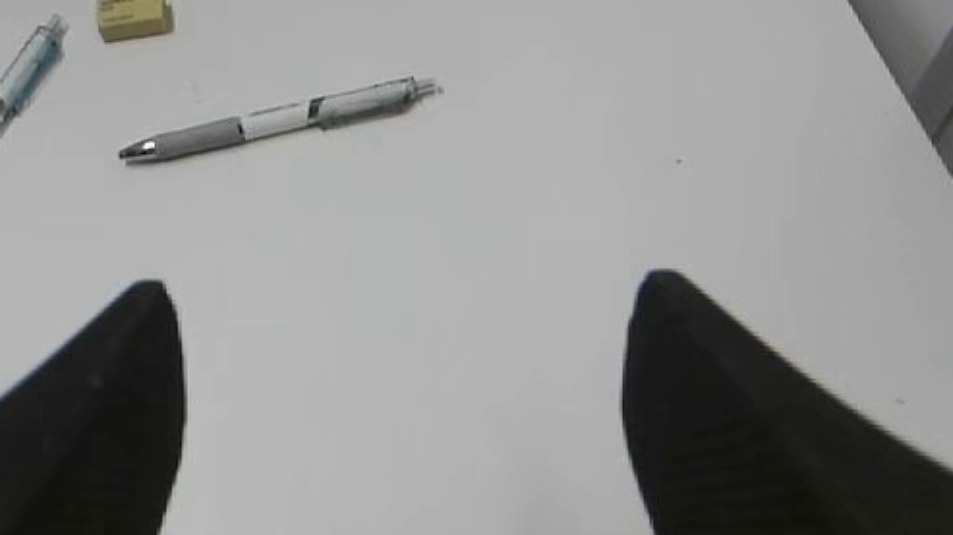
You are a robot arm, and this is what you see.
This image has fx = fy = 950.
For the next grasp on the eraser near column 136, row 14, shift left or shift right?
I'd say left.
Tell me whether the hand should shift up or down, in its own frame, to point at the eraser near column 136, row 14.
Go down.
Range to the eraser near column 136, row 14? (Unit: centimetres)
46.1 cm from the camera.
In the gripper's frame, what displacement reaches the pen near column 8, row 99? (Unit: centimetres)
Move the gripper 17.6 cm to the left, 8.4 cm down and 30.9 cm forward.
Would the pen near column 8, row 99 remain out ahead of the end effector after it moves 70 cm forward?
No.
